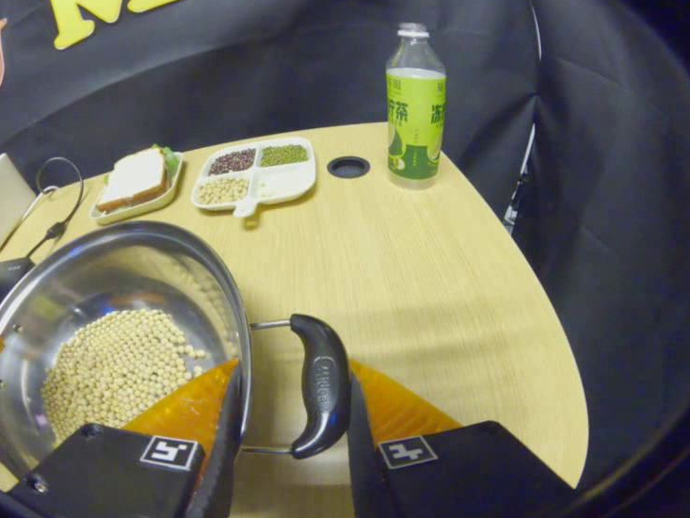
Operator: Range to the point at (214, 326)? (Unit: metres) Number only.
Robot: 0.19
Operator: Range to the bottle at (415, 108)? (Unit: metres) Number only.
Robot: 0.27
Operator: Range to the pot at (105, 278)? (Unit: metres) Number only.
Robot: 0.20
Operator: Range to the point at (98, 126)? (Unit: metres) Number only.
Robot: 0.45
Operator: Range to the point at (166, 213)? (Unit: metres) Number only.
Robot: 0.35
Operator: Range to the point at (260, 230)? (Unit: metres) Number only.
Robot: 0.32
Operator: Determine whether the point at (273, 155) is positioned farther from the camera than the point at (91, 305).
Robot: Yep.
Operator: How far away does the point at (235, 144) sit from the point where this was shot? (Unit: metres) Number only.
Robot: 0.47
